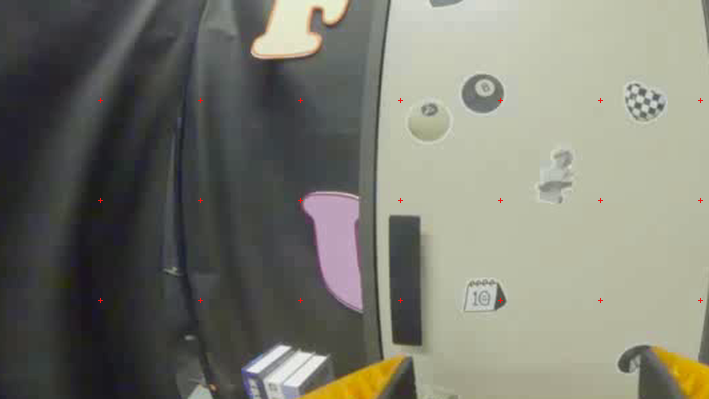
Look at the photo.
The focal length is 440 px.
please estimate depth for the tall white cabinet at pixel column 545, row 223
Roughly 37.8 cm.
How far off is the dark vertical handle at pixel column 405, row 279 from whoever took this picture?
Roughly 41.1 cm.
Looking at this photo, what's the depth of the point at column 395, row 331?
Roughly 41.7 cm.
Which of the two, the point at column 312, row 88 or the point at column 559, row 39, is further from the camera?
The point at column 312, row 88.
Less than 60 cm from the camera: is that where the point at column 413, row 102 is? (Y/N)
Y.
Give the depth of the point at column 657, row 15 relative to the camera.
Roughly 33.3 cm.
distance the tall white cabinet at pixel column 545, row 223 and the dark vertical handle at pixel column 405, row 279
Roughly 14.7 cm.
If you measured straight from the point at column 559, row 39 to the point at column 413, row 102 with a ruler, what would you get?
Roughly 16.2 cm.
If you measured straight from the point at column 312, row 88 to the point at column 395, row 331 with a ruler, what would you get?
Roughly 67.1 cm.
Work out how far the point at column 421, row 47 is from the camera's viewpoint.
Roughly 41.0 cm.
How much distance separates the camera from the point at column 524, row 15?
Roughly 37.9 cm.
